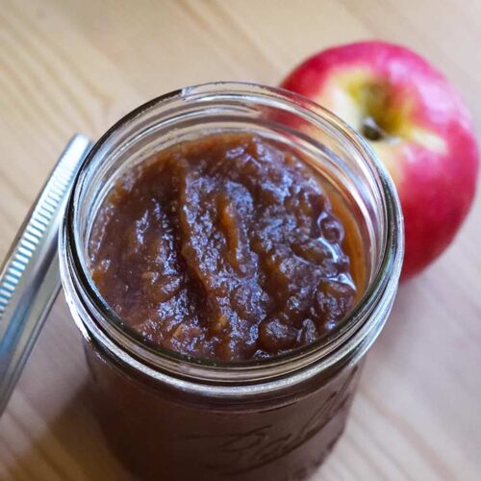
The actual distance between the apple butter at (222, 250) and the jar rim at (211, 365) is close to 4.8 centimeters.
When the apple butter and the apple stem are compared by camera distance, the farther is the apple stem.
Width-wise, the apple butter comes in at 7.2 centimeters.
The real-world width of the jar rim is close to 8.8 centimeters.
